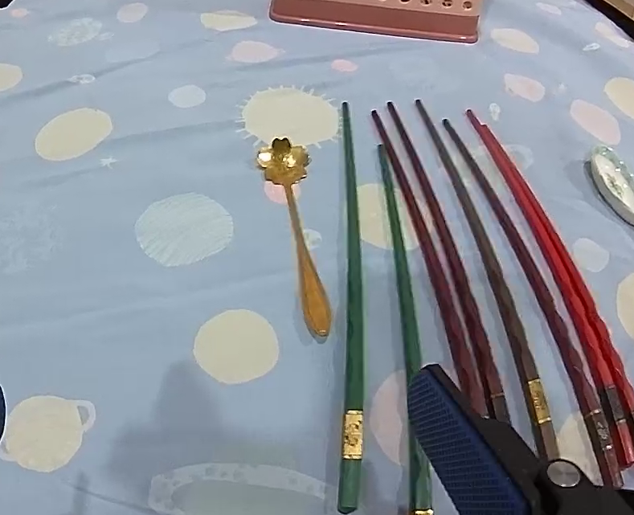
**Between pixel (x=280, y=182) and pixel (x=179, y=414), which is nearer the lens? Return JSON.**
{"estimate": "pixel (x=179, y=414)"}

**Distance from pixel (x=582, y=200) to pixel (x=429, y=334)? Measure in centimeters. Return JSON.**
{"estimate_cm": 15.2}

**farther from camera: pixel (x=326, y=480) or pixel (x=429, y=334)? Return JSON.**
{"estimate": "pixel (x=429, y=334)"}

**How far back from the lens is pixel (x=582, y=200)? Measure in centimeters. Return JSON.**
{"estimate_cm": 28.2}

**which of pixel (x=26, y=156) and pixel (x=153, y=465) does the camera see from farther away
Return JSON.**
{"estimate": "pixel (x=26, y=156)"}

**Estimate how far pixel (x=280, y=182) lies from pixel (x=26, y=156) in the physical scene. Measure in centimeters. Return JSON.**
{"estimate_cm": 16.0}

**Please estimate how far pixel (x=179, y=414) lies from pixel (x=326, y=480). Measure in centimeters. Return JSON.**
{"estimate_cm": 6.4}

